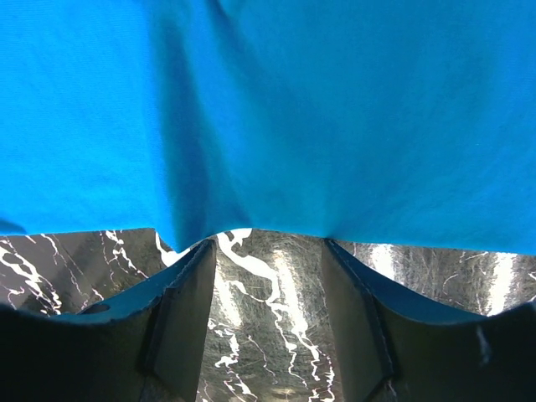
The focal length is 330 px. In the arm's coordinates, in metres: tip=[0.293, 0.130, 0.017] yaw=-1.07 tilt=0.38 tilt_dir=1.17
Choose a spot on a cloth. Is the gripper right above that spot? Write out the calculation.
Cloth: at (360, 121)
Going straight down, the gripper lands at: (272, 235)
Gap right in the image ≈ 0.033 m
Gap up in the image ≈ 0.060 m
Image right, in the arm's axes = (cos(yaw), sin(yaw)) = (cos(-1.07), sin(-1.07)) = (0.480, -0.877)
Image up, in the arm's axes = (-sin(yaw), cos(yaw)) = (0.877, 0.480)
Move = gap right × image right + gap up × image up = 0.033 × (0.480, -0.877) + 0.060 × (0.877, 0.480) = (0.068, 0.000) m
Goal = tip + move = (0.293, 0.130) + (0.068, 0.000) = (0.361, 0.130) m
Distance to move = √(0.068² + 0.000²) = 0.068 m
Lined up (within 0.02 m)? 0.068 ≥ 0.02, so no
